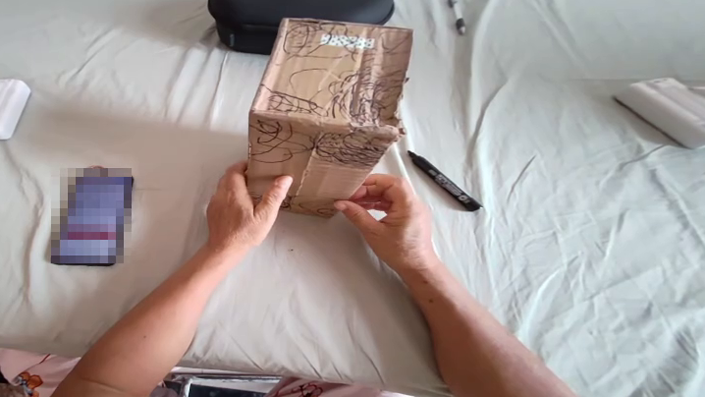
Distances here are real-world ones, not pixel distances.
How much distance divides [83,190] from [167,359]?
1.015ft

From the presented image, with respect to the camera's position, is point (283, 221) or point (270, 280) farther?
point (283, 221)

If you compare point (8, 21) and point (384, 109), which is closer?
point (384, 109)

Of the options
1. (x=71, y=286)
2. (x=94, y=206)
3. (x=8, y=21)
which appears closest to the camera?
(x=71, y=286)

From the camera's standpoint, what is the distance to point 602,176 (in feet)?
1.904

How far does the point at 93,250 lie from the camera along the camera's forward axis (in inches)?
10.79

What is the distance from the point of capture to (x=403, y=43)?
29.6 cm

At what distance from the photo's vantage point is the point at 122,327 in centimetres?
22.2

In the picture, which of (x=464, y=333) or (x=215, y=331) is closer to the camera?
(x=215, y=331)

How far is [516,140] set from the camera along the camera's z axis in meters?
0.580

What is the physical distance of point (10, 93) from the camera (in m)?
0.343

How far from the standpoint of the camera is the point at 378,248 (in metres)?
0.351

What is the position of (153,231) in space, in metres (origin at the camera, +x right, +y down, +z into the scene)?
(-0.238, 0.051, 0.327)

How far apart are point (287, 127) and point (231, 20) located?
0.426 metres

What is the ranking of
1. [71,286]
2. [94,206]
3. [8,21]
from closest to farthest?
[71,286]
[94,206]
[8,21]

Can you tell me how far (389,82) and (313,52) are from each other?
6.9 centimetres

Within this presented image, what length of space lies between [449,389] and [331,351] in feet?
0.385

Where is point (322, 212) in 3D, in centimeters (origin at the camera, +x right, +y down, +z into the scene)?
(-3.6, 2.3, 39.6)

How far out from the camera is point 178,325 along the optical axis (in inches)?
9.80

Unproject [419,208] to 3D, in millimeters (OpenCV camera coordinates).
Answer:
(58, 14, 350)

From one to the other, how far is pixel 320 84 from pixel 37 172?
0.403 m

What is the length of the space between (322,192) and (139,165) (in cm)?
26.1

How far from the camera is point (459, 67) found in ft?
2.135
